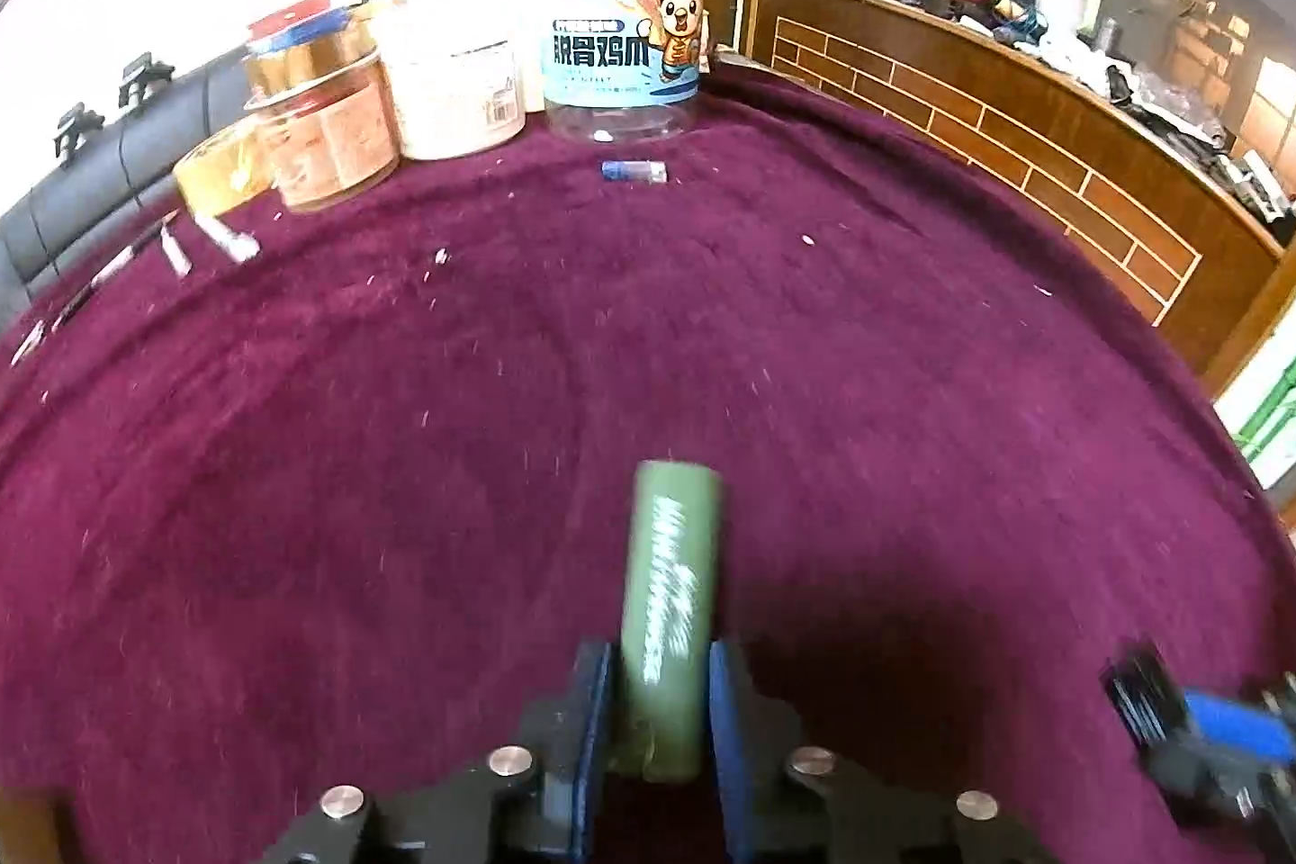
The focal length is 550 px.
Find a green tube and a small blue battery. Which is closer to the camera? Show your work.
Green tube: pixel (670, 611), depth ≈ 12.2 cm
Small blue battery: pixel (634, 172), depth ≈ 24.3 cm
Depths: 12.2 < 24.3
Closer to the camera: green tube
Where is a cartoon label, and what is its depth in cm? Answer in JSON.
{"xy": [625, 44], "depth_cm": 21.7}
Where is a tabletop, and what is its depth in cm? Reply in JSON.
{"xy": [382, 449], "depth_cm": 15.6}
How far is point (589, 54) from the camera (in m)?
0.222
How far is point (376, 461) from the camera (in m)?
0.154
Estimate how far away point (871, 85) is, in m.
0.718
